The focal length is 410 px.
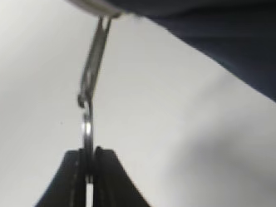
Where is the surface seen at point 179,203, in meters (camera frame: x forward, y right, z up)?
(0.183, 0.018, -0.043)

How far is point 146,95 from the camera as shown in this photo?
198 millimetres

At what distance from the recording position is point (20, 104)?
219 millimetres

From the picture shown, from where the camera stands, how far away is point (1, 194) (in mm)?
211

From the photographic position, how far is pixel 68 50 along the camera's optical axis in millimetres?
217

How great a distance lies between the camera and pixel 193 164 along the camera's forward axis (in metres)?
0.184

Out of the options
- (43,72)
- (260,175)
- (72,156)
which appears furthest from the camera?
(43,72)

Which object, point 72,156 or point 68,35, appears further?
point 68,35

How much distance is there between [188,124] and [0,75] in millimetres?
112

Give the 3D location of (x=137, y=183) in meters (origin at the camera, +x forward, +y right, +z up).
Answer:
(0.190, 0.000, -0.037)

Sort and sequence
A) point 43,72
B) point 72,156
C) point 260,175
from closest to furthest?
point 72,156
point 260,175
point 43,72

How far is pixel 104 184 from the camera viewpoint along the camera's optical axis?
9.5 cm

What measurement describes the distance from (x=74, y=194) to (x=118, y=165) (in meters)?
0.018

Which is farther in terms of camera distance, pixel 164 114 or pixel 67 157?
pixel 164 114

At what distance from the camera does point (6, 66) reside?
8.95 inches

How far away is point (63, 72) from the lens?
0.704 feet

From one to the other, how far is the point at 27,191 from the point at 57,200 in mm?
127

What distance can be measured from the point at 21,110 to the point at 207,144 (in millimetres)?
101

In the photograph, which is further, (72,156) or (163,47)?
(163,47)

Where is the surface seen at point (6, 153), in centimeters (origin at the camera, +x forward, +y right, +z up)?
(21.5, -7.1, -2.7)

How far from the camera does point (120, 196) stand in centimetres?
9.0
